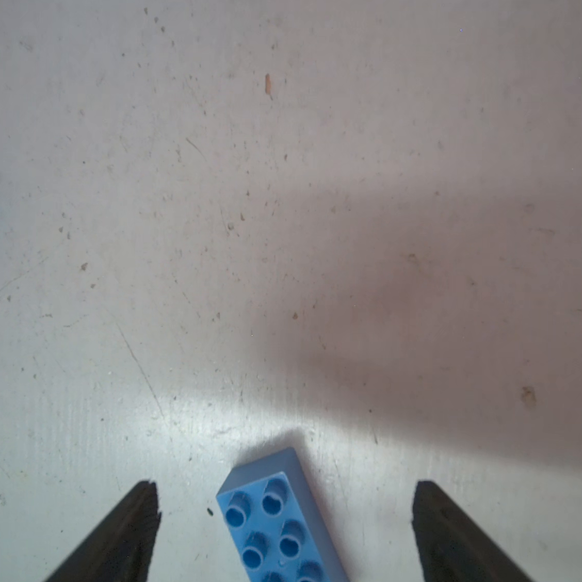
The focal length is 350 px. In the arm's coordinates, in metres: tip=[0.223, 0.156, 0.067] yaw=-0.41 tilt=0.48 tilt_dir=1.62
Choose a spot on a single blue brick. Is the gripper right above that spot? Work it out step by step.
Single blue brick: pixel (287, 537)
Spot straight below the gripper: (307, 422)
Error right in the picture ≈ -0.005 m
Error up in the picture ≈ -0.034 m
Picture right, in the arm's axes = (cos(yaw), sin(yaw)) = (cos(-0.41), sin(-0.41)) = (0.917, -0.399)
Picture up, in the arm's axes = (-sin(yaw), cos(yaw)) = (0.399, 0.917)
Move = error right * picture right + error up * picture up = -0.005 * (0.917, -0.399) + (-0.034) * (0.399, 0.917) = (-0.018, -0.029) m
Target = tip + move = (0.223, 0.156) + (-0.018, -0.029) = (0.205, 0.127) m
Length of the move = sqrt((-0.018)^2 + (-0.029)^2) = 0.034 m
Lined up (within 0.02 m)? 0.034 >= 0.02, so no
